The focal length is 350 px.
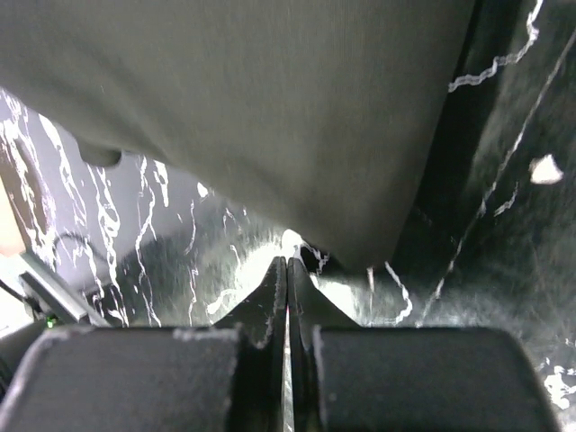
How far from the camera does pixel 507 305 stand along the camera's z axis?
0.105 metres

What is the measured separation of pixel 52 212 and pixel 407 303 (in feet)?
1.029

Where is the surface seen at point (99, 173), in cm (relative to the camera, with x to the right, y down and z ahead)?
(-12.5, -3.0, 22.8)

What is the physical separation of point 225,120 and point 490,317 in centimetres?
10.6

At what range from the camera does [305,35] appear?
0.290 feet

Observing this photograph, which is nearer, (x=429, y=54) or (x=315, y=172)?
(x=429, y=54)

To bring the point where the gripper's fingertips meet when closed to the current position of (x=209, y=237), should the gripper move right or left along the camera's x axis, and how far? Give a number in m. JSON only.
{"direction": "left", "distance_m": 0.041}

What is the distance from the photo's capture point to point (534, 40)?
0.080m

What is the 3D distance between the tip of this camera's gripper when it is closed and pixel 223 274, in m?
0.051

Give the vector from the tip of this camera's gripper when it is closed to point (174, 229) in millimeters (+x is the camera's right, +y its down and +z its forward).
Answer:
(-65, -14, 50)

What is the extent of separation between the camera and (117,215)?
0.235m

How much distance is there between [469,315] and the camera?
114 mm

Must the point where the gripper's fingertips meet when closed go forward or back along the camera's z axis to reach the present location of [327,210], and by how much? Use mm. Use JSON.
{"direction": "back", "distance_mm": 29}

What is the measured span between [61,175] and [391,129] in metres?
0.265

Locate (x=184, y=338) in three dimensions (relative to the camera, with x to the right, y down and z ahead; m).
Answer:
(-0.010, 0.011, 0.034)

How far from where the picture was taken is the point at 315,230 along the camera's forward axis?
0.129 metres

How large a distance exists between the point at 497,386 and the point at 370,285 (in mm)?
103

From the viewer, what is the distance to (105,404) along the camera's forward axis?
0.099ft

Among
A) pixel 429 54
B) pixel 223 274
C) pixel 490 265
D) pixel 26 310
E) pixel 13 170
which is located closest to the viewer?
pixel 429 54

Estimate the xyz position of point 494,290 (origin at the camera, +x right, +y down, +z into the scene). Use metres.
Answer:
(0.062, 0.021, 0.106)

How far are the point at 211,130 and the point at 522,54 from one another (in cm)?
9.2

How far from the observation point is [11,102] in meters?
0.271

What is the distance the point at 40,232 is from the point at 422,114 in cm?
38.7

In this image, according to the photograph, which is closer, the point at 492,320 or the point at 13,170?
the point at 492,320

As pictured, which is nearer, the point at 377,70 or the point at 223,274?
the point at 377,70

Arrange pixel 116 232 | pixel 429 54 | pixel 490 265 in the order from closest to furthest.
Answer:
pixel 429 54 < pixel 490 265 < pixel 116 232

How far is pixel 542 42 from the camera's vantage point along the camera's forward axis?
0.261ft
